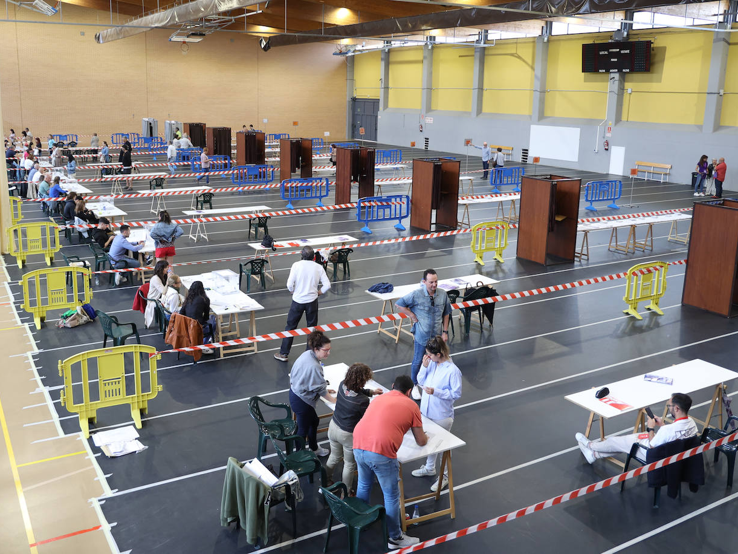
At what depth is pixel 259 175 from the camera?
29352mm

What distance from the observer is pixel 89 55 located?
38.8 m

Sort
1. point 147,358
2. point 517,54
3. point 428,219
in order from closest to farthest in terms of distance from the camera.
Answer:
point 147,358
point 428,219
point 517,54

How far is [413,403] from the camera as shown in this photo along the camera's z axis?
5.69m

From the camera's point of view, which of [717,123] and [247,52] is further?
[247,52]

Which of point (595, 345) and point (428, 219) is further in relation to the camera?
point (428, 219)

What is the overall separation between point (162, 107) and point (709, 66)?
3025cm

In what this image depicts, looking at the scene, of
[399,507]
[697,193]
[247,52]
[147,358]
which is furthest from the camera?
[247,52]

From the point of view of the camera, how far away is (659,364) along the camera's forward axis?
1015 cm

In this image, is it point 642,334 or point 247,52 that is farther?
point 247,52

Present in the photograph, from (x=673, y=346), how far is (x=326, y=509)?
698 centimetres

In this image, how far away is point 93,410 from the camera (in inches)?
310

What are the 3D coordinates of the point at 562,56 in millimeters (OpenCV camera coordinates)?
(9447, -10766, 33437)

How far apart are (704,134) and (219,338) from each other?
2444cm

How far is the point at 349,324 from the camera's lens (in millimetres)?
10395

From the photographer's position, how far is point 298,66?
154 feet

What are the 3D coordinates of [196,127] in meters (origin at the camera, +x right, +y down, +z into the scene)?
(-9.75, -8.44, 38.19)

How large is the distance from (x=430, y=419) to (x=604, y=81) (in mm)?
28729

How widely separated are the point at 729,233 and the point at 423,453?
29.5 ft

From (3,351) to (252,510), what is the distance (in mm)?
6263

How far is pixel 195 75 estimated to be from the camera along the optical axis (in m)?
42.6

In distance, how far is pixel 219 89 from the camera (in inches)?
1727

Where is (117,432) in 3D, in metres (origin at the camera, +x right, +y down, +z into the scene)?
(-2.91, 1.80, 7.81)
